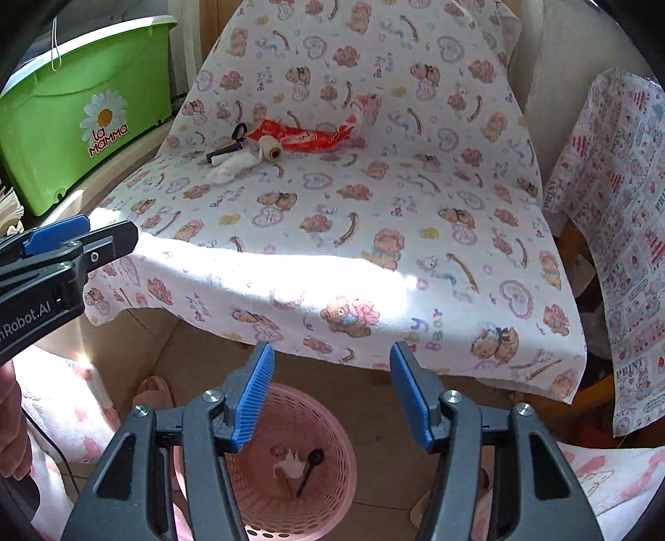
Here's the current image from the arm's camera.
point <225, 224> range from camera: 19.8 centimetres
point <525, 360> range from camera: 13.5 centimetres
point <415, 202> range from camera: 22.5 centimetres
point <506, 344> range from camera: 13.5 centimetres
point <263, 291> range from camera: 15.8 centimetres
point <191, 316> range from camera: 19.6 centimetres
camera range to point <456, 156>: 29.6 centimetres
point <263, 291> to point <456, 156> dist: 31.4 centimetres
